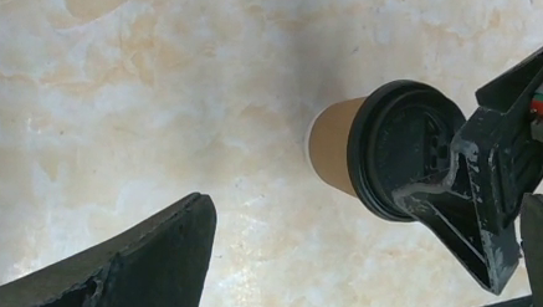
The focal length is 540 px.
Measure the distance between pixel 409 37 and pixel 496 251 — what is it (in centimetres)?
26.1

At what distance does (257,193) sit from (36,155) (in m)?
0.139

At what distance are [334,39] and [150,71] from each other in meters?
0.139

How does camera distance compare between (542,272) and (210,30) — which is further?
(210,30)

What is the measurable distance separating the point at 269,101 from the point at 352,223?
120mm

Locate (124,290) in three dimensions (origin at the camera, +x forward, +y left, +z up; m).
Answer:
(0.101, 0.025, -0.024)

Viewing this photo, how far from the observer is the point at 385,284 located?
1.458ft

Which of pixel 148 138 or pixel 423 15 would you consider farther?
pixel 423 15

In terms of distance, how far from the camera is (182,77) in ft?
1.188

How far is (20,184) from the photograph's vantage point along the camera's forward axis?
32.9 cm

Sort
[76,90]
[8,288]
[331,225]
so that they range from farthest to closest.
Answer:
1. [331,225]
2. [76,90]
3. [8,288]

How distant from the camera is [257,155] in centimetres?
38.8

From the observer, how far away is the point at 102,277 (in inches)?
3.74

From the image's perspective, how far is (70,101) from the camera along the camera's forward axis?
13.26 inches

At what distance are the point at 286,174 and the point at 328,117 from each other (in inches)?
2.14

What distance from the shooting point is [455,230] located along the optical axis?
25.5 cm

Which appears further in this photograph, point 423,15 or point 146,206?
point 423,15

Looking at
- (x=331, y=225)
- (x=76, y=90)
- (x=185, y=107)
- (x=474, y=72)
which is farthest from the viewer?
(x=474, y=72)

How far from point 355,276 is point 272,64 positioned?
182mm

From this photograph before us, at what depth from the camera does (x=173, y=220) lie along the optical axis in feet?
0.414

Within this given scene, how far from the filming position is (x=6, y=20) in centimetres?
32.1

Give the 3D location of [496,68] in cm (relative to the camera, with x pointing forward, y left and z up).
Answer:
(48.4, -21.4, 8.1)

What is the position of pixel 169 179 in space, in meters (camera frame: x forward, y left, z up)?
(0.364, 0.064, -0.017)
